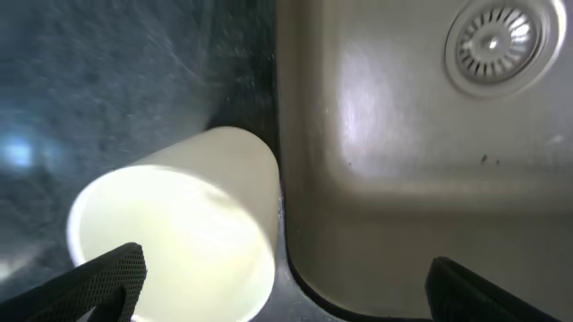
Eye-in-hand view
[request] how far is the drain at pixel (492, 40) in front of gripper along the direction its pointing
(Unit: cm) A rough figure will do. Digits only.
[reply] 26
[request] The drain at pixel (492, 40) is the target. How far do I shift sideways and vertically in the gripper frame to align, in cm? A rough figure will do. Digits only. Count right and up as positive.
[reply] +21, +5
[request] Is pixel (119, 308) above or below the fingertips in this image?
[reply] below
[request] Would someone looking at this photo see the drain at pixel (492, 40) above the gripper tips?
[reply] yes
